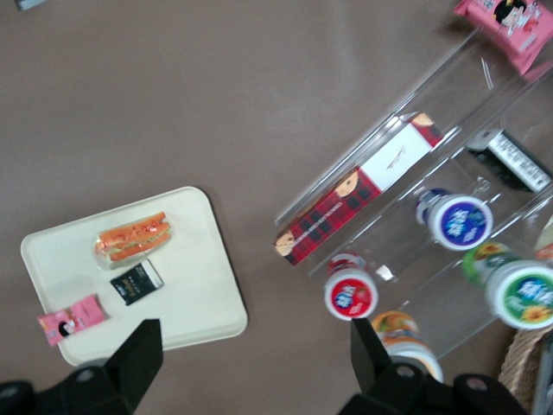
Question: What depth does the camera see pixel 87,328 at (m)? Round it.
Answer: Pixel 87,328 has a depth from the camera of 0.61m.

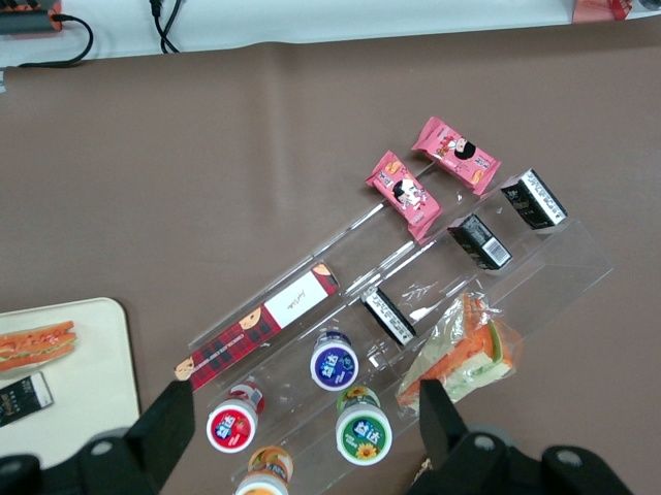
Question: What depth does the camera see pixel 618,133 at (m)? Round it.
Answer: Pixel 618,133 has a depth from the camera of 0.64m.

